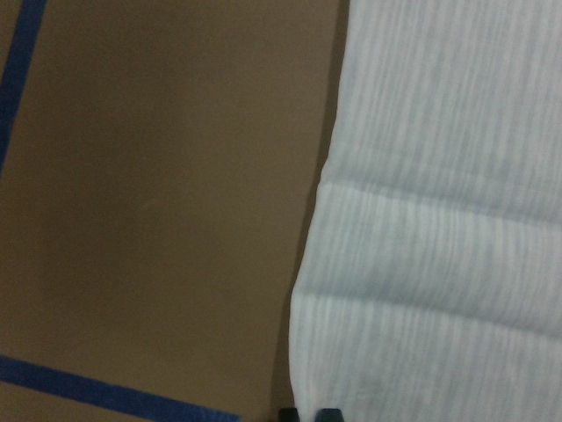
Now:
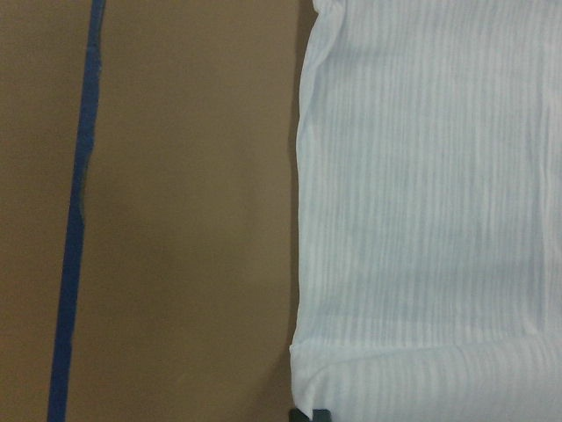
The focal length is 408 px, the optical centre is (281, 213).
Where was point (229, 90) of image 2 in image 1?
out of view
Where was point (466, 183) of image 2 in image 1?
out of view
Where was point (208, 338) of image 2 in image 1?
[196, 154]
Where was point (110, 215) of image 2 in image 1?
out of view
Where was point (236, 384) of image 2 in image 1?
[225, 225]
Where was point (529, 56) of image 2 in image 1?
out of view
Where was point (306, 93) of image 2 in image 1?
out of view
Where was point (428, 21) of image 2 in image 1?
out of view
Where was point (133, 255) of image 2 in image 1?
[112, 24]
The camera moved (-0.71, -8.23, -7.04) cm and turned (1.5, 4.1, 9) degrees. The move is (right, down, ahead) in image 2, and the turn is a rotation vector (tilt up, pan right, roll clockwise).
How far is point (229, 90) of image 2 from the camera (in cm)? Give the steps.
Same point in image 1: out of view, so can't triangulate
Estimated depth ≈ 23.6 cm
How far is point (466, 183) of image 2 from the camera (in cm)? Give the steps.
Same point in image 1: out of view, so can't triangulate
Estimated depth ≈ 24.0 cm
